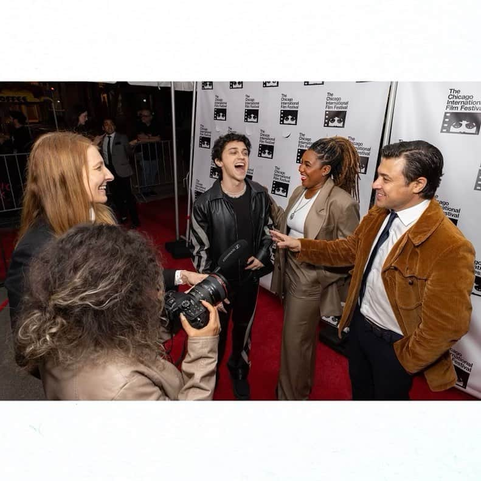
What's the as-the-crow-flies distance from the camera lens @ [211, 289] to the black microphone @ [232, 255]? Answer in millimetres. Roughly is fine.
They're about 271 mm apart.
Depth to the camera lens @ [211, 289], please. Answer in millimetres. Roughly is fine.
Depth: 1141 mm.
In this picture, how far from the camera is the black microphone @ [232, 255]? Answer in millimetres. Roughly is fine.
I'd estimate 1396 mm.
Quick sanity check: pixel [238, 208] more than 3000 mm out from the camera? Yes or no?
no
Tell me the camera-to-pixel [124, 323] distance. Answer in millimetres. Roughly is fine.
Roughly 926 mm.
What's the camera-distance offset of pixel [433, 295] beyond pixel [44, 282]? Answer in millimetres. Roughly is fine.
It's 246 mm deeper.
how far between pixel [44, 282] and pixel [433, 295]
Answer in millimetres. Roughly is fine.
My estimate is 926 mm.
